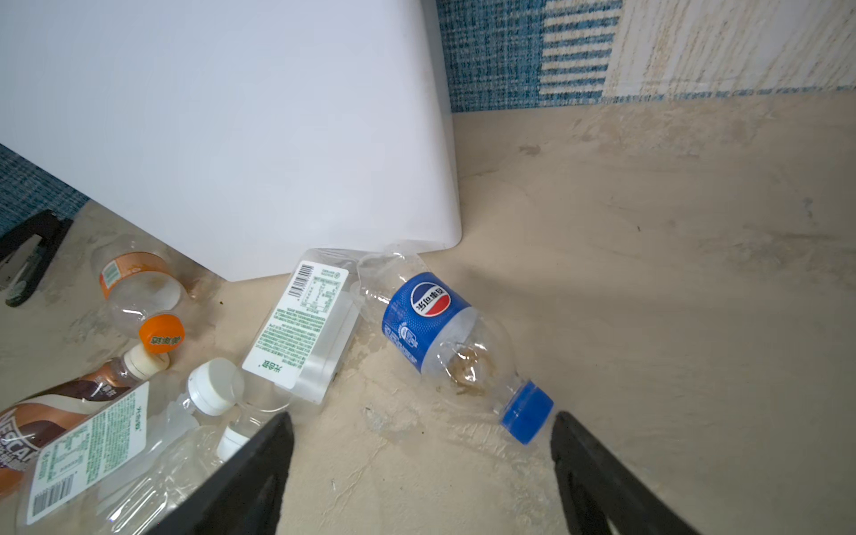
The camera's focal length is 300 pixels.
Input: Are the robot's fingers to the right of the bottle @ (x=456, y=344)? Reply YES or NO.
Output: NO
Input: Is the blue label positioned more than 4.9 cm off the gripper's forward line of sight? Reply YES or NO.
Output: NO
